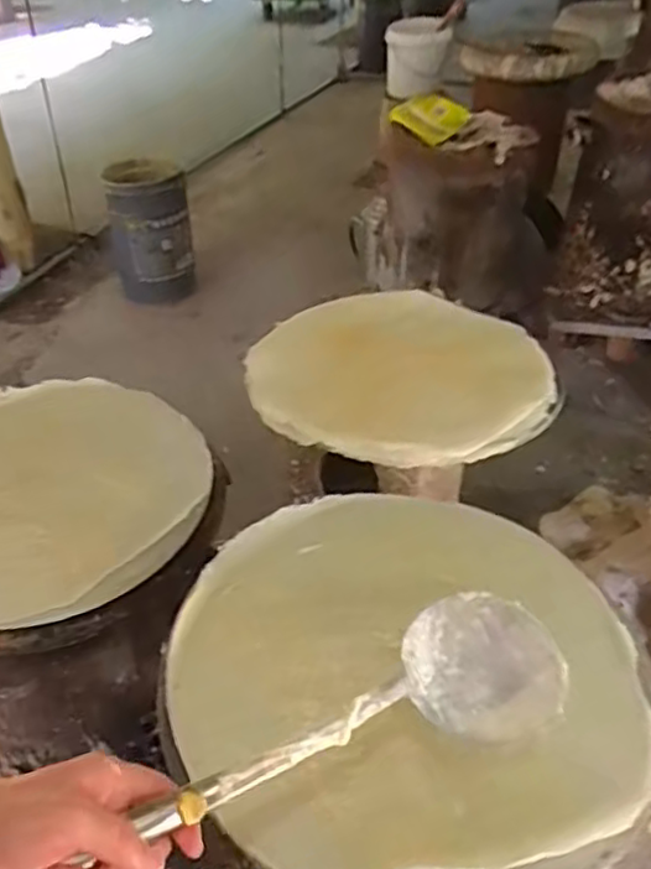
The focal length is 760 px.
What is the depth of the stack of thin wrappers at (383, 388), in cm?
101.8
